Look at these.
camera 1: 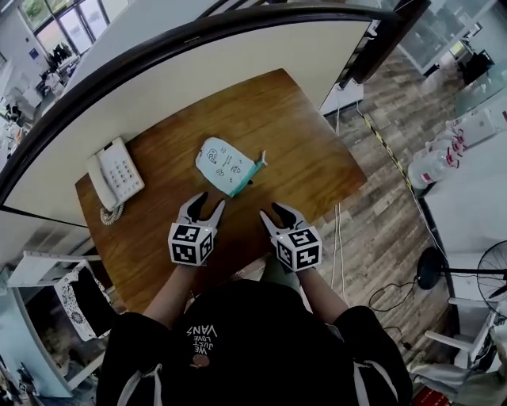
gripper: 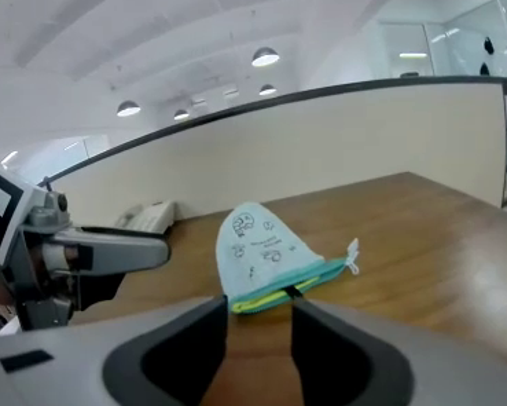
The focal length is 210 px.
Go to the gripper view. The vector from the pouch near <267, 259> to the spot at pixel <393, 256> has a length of 17.5 centimeters.
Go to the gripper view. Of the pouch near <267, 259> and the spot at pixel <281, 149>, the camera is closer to the pouch near <267, 259>.
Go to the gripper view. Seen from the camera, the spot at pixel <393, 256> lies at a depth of 24.8 centimeters.
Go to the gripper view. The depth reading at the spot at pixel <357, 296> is 21.0 centimeters.
